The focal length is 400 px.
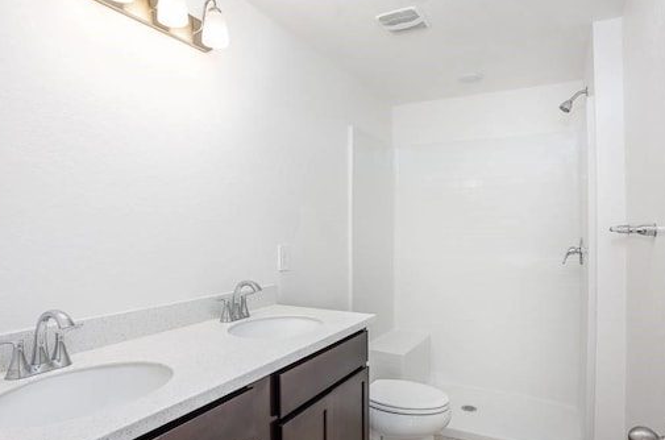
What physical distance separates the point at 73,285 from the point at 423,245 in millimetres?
2585

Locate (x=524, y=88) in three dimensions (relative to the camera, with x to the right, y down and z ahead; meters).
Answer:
(1.43, -0.97, 2.95)

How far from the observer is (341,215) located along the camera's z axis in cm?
265

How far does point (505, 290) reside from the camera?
3001mm

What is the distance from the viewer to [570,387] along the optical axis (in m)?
2.74

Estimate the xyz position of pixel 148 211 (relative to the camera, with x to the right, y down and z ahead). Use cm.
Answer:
(-65, -3, 149)

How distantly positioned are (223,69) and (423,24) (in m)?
1.04

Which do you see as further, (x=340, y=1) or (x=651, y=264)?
(x=340, y=1)

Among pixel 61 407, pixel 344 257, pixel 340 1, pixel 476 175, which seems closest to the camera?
pixel 61 407

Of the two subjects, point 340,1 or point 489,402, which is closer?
point 340,1

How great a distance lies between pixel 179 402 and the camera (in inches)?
35.2

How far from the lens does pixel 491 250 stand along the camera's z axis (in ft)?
10.0

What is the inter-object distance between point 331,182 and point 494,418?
1918 mm

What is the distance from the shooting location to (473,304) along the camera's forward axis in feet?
10.2

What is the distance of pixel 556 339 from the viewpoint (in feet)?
9.17

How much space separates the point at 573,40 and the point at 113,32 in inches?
88.5

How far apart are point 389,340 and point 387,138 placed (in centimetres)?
163

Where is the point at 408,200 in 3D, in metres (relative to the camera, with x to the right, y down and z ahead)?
(0.66, -0.16, 3.42)

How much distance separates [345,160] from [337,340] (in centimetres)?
149

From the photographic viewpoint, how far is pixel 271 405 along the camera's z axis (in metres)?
1.18

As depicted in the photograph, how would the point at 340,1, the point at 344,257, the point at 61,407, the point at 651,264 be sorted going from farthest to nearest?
the point at 344,257 → the point at 340,1 → the point at 651,264 → the point at 61,407

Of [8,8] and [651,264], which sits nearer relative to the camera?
[8,8]

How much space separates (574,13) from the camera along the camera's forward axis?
1940mm
